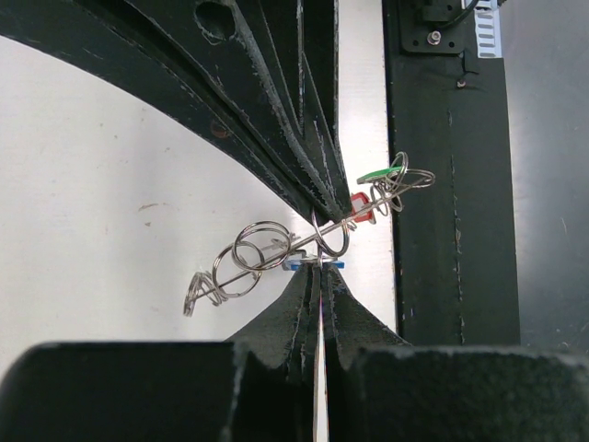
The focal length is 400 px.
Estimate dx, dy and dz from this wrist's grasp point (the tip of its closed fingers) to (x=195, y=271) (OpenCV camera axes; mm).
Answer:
(-102, 27, 232)

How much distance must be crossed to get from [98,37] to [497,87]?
42.6 cm

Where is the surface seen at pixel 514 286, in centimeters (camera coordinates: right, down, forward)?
(23.3, 7.0, 40.3)

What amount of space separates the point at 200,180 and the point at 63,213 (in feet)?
0.409

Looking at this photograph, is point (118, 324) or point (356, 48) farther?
point (356, 48)

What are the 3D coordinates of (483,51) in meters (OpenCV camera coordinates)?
(0.204, -0.183, 0.414)

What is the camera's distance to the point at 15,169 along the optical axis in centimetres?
37.6

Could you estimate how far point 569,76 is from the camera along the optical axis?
1.387ft

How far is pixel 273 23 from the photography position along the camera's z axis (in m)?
0.115

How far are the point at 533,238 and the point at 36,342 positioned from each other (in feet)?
1.621

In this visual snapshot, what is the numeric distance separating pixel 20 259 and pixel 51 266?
0.026 m

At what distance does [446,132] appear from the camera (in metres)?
0.406

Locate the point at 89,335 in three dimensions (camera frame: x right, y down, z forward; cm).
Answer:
(-18.3, 10.3, 37.2)

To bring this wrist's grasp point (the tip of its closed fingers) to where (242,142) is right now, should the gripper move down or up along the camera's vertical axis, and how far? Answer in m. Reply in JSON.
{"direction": "up", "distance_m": 0.043}

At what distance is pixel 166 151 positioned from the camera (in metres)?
0.385

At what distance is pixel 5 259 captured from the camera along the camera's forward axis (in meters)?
0.371

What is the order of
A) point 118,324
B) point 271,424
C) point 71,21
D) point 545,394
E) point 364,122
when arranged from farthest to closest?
point 364,122 → point 118,324 → point 71,21 → point 271,424 → point 545,394

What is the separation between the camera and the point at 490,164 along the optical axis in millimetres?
408

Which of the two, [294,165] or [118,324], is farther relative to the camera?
[118,324]

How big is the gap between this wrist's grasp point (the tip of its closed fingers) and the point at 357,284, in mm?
251

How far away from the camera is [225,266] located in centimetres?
38.4

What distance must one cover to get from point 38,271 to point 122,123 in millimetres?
152

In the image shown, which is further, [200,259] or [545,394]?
[200,259]

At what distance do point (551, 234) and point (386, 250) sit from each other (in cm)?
18.7

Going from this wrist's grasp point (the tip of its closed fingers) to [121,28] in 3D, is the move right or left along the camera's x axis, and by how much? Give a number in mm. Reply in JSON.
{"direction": "left", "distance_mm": 48}

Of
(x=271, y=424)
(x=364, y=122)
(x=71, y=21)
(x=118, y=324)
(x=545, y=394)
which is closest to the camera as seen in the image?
(x=545, y=394)

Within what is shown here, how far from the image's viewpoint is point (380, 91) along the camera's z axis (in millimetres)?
403
